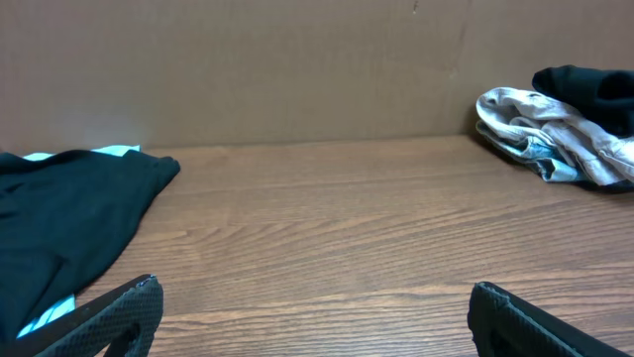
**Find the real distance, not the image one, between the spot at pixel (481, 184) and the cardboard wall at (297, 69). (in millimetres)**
~355 mm.

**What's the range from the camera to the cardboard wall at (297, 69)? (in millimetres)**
~554 mm.

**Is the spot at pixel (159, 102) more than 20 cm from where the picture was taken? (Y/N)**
Y.

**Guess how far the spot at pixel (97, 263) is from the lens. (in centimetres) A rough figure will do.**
~33 cm.

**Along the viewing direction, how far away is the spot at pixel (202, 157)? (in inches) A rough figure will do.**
~22 in.

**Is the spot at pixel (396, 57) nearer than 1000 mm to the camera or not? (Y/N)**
Y.

